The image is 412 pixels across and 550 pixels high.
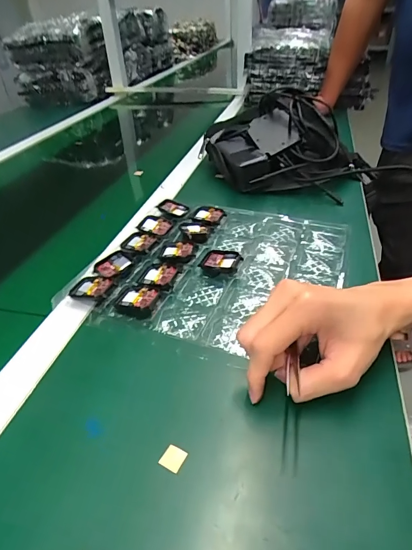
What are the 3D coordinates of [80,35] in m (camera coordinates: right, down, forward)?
(-0.413, -0.789, 1.217)

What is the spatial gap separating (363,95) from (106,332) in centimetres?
93.0

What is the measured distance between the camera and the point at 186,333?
0.358 metres

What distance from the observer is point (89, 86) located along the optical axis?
4.275ft

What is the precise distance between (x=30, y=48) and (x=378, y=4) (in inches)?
41.48

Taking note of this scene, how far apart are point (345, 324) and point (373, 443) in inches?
3.41

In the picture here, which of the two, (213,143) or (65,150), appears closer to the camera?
(213,143)

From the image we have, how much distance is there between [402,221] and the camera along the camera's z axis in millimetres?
894

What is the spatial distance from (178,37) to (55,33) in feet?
4.603

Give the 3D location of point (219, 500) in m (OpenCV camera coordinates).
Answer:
(0.009, 0.146, 0.240)

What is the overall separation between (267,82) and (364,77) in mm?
259

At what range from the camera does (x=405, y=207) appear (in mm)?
863

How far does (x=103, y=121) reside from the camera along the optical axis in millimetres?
1451

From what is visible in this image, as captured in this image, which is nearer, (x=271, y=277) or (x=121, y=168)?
(x=271, y=277)

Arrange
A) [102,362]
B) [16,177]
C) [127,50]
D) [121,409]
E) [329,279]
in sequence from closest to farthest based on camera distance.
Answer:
[121,409], [102,362], [329,279], [127,50], [16,177]

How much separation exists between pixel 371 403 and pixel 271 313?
4.09 inches

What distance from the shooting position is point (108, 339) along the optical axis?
1.188 feet

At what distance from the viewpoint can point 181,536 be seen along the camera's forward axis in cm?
22.6

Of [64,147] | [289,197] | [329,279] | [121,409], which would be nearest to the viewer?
[121,409]

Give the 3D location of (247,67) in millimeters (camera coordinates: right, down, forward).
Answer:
(121, -604, 1078)

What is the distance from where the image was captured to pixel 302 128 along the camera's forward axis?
60.2 centimetres

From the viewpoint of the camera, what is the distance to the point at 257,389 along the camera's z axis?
0.936 feet
